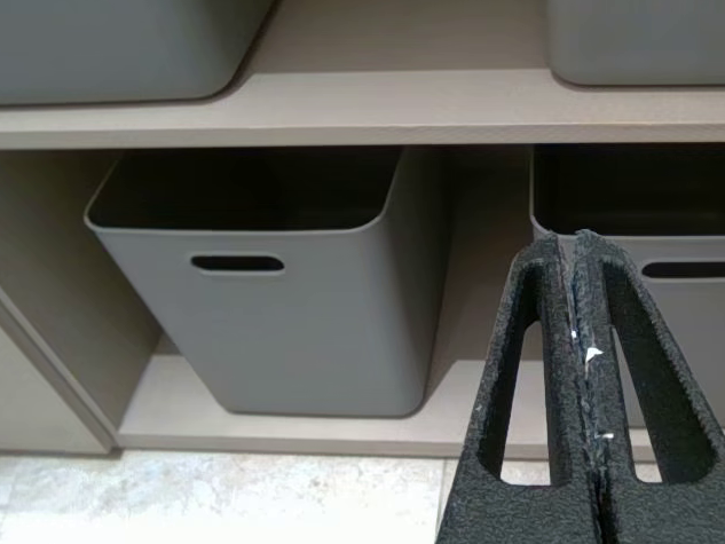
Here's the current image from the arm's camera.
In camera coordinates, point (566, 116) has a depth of 481 mm.
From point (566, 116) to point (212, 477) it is 598 mm.
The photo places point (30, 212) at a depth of 758 mm.
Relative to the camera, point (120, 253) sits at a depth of 681 mm.
